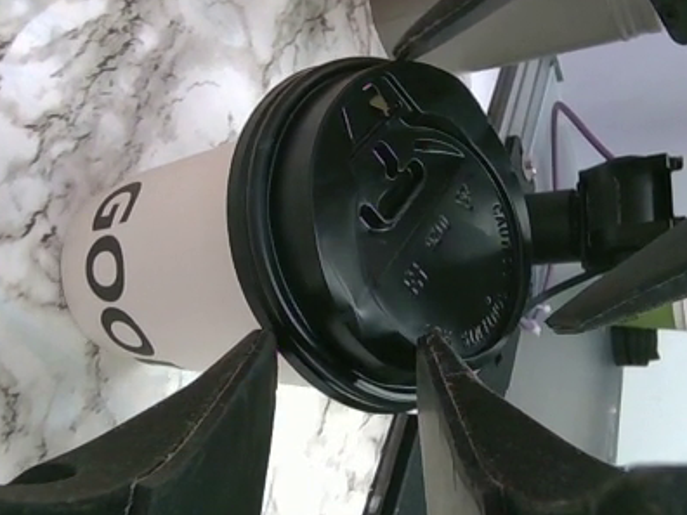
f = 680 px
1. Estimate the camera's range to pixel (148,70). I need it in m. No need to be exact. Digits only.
0.26
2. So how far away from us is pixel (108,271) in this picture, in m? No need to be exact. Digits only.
0.20
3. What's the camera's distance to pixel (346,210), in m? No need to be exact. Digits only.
0.15
